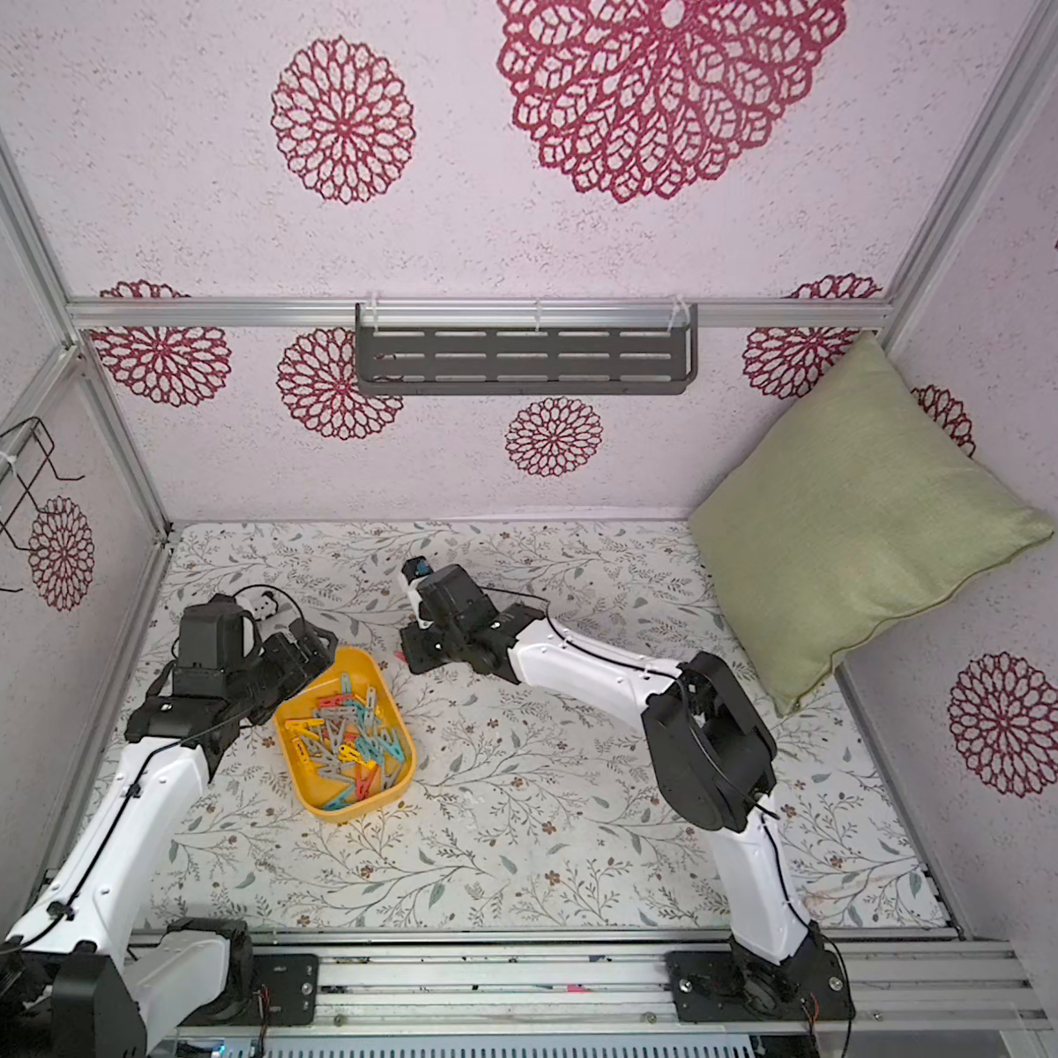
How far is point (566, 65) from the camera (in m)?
0.743
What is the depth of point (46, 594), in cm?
93.9
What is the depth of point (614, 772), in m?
0.934
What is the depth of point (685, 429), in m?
1.147
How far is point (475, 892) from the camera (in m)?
0.824
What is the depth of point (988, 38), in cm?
73.2
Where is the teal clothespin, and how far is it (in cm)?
(370, 741), 94.0 cm
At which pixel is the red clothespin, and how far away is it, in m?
(366, 778), 0.913 m
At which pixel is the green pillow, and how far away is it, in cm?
(853, 512), 87.5 cm
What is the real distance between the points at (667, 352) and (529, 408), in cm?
24.2
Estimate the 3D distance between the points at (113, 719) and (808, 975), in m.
0.954
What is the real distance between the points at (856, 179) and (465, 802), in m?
0.959
